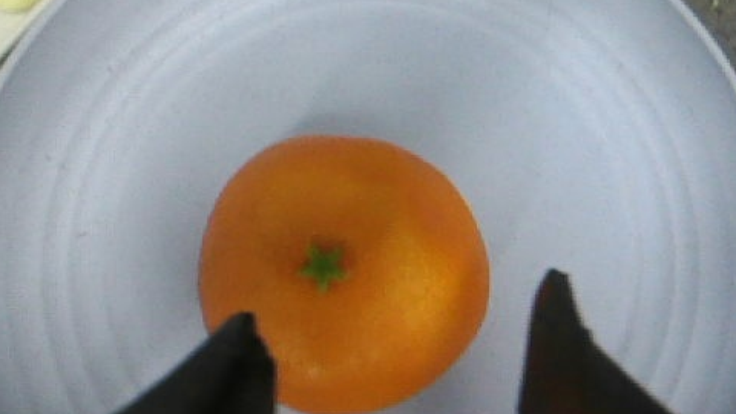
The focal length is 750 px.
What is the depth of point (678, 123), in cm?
22.4
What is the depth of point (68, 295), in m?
0.216
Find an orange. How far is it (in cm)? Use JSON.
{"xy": [341, 239], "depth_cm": 16.7}
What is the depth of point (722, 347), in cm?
20.9
